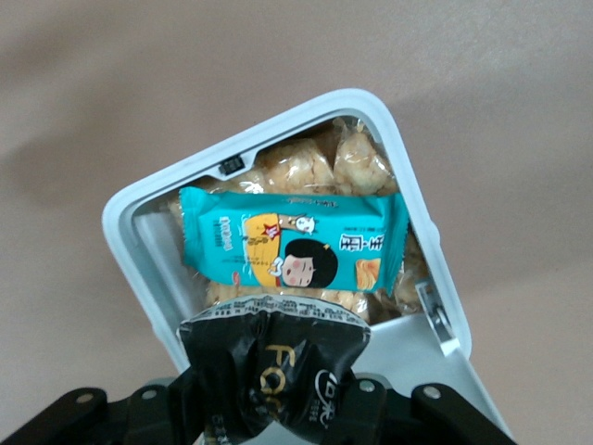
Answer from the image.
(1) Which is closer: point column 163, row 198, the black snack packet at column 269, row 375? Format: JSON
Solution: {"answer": "black snack packet at column 269, row 375"}
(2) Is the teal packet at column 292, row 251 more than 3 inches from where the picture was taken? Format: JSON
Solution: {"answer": true}
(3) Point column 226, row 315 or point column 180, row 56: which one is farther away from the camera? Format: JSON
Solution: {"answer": "point column 180, row 56"}
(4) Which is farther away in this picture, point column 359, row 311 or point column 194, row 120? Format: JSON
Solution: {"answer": "point column 194, row 120"}
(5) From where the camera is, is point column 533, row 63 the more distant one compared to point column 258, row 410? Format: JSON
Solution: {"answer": true}
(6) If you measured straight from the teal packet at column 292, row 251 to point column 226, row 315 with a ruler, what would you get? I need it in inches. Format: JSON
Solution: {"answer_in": 2.5}
